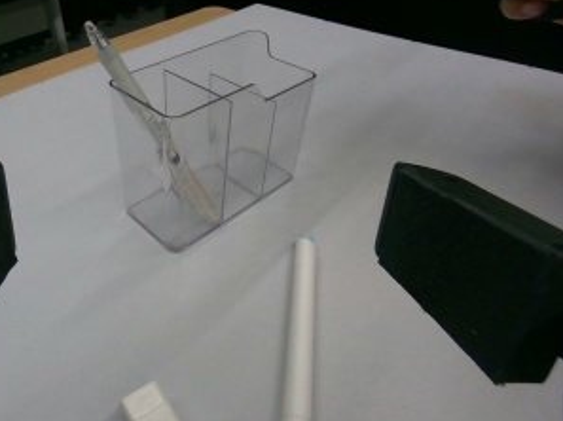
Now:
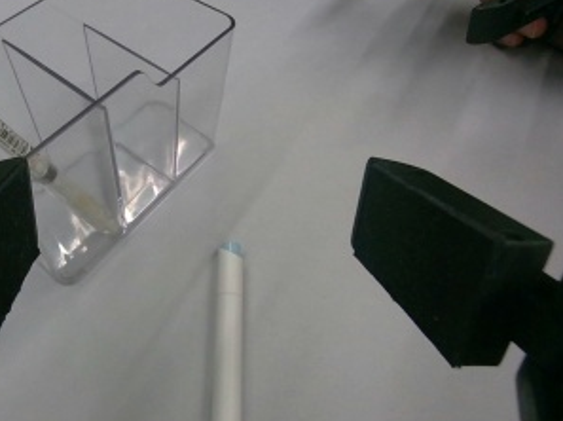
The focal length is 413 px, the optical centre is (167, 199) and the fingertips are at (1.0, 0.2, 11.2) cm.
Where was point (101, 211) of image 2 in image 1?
[207, 200]
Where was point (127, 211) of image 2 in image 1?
[224, 209]
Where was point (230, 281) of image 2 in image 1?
[306, 258]
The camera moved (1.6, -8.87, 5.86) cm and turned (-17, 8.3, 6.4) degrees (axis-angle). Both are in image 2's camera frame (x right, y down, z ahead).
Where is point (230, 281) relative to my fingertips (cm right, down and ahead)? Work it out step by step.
In image 1: (306, 258)
Lens distortion: small
Without the rotation = (306, 258) rotated by (17, -8.3, -6.4) degrees = (241, 122)
Shift in y = 122 - 281 = -159 px
Pixels from centre = 122 - 199 = -77 px
Depth = (focal length * move down - pixels from centre * move ahead) / shift = (413 * (-8.87) - (-77) * 5.86) / (-159) = (-3663.31 - (-451.22)) / (-159) = -3212.09 / (-159) = 20.2 cm
Right of the camera = (x - centre x) * depth / focal length = (230 - 167) * 20.2 / 413 = 3.1 cm
Down from the camera = (y - centre y) * depth / focal length = (281 - 199) * 20.2 / 413 = 4.0 cm
From the fingertips = (right, down, depth) - fingertips = (3.1, 4.0, 20.2) - (1.0, 0.2, 11.2) = (2.1, 3.8, 9.0) cm
Would closing now pinch that exact spot? no
